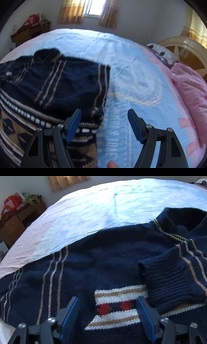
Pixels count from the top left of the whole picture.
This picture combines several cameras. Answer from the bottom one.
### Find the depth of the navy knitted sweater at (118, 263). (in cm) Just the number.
15.2

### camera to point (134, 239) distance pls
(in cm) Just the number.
17.8

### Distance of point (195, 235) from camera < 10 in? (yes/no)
Yes.

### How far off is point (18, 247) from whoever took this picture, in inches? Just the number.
14.2

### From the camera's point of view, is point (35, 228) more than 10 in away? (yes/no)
Yes.

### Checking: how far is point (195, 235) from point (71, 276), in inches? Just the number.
9.1

